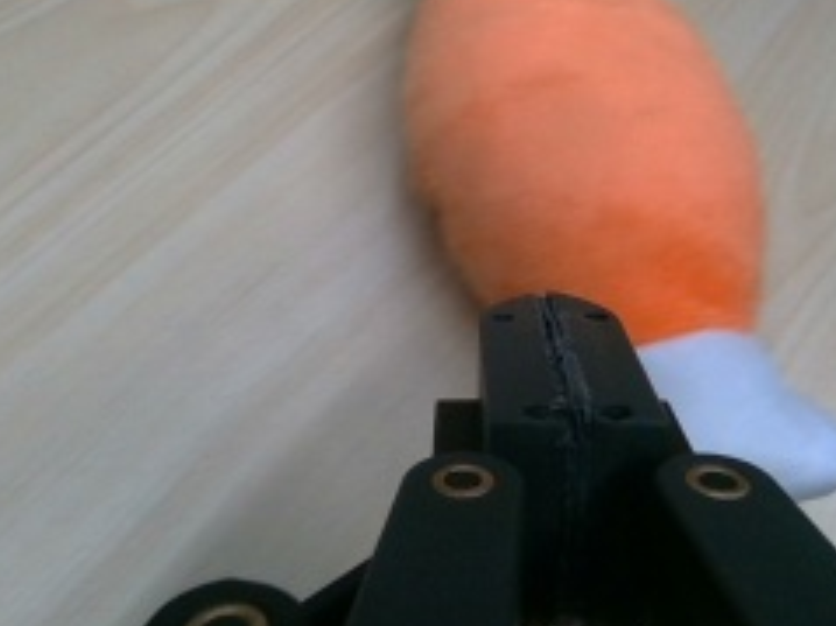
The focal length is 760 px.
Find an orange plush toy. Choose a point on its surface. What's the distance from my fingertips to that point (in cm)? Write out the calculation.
Where the fingertips would meet: pixel (540, 362), depth ≈ 11.4 cm
Orange plush toy: pixel (582, 145), depth ≈ 15.1 cm
Forward = object depth - fingertip depth = 15.1 - 11.4 = 3.7 cm
Right of the fingertips ≈ 1.2 cm
Down from the fingertips ≈ -4.1 cm
Straight-line distance = √(forward² + right² + down²) = √(3.7² + 1.2² + (-4.1)²) = 5.7 cm
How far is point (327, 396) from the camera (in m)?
0.17
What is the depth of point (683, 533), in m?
0.07
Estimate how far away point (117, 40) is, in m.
0.20
